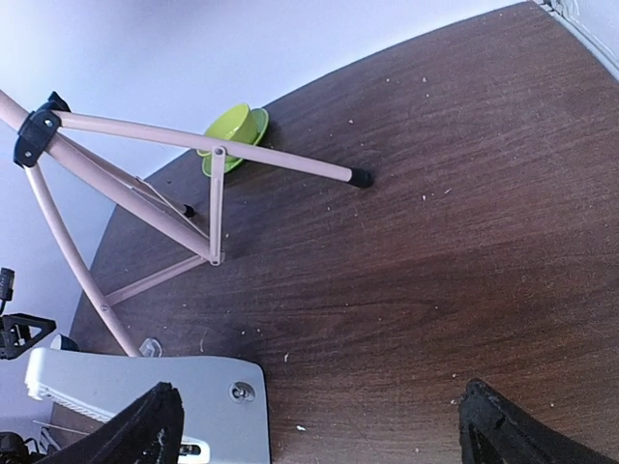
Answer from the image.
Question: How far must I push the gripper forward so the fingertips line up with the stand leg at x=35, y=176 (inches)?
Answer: Along the tool axis, the stand leg at x=35, y=176 sits beyond the tool tip by 6 in.

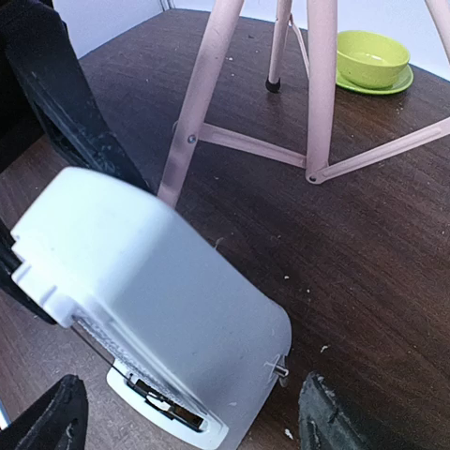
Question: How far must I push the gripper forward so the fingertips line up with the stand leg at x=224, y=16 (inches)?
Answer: Along the tool axis, the stand leg at x=224, y=16 sits beyond the tool tip by 4 in.

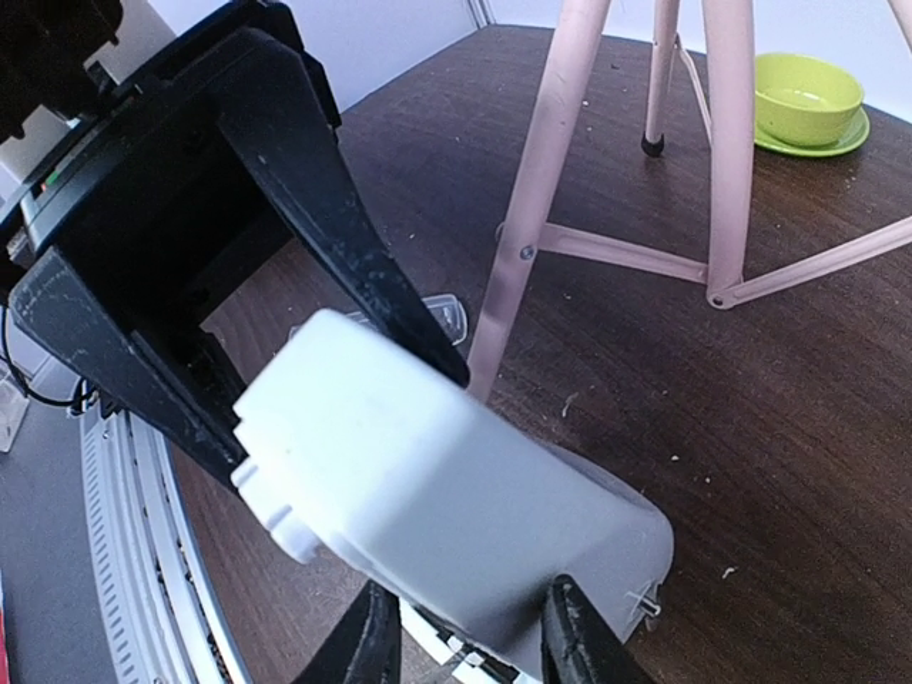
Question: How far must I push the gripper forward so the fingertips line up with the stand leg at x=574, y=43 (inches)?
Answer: Along the tool axis, the stand leg at x=574, y=43 sits beyond the tool tip by 3 in.

